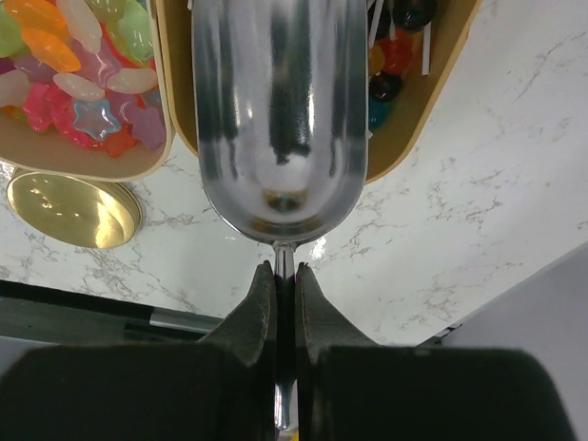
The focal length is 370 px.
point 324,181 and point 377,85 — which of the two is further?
point 377,85

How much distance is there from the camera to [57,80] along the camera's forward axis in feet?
0.54

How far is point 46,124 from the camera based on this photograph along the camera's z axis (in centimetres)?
17.7

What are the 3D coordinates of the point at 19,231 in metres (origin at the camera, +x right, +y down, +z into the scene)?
(-0.220, 0.009, 0.294)

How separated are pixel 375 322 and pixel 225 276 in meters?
0.17

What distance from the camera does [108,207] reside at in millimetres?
248

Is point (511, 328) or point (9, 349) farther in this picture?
point (9, 349)

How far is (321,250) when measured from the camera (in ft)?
0.97

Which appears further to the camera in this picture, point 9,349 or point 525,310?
point 9,349

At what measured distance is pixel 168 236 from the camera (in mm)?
290

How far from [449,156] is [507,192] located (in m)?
0.05

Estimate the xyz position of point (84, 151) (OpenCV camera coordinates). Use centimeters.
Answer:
(-10.6, -3.5, 18.6)

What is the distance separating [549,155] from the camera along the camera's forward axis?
0.697 feet

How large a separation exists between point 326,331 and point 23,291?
413 millimetres

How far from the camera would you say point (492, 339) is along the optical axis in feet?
1.40

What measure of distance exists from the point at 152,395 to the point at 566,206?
288 millimetres

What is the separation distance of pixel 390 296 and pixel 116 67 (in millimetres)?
287

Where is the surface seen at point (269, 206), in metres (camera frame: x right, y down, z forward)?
(-0.008, -0.005, 0.124)

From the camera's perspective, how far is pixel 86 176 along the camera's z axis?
179 millimetres

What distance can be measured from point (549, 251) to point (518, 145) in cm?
12.3

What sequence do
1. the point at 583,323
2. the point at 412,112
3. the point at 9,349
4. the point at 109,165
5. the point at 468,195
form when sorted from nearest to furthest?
the point at 412,112 → the point at 109,165 → the point at 468,195 → the point at 583,323 → the point at 9,349

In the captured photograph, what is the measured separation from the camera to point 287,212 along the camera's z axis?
12.4cm

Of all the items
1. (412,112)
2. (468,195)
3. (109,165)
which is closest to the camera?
(412,112)
